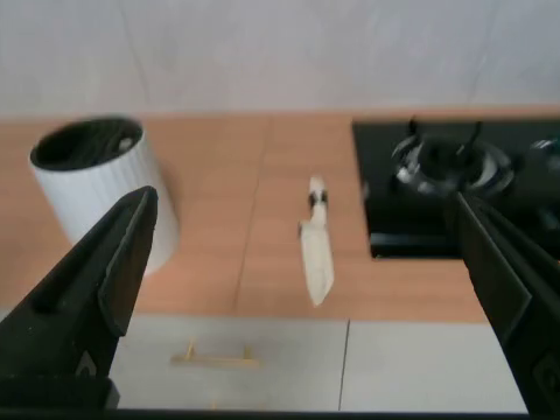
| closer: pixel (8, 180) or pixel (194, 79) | pixel (8, 180) |
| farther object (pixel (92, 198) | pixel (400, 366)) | pixel (400, 366) |
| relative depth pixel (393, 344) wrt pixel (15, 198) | -15.6 centimetres |
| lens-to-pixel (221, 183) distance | 72.9 centimetres |
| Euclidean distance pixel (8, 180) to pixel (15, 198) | 8.1 centimetres |
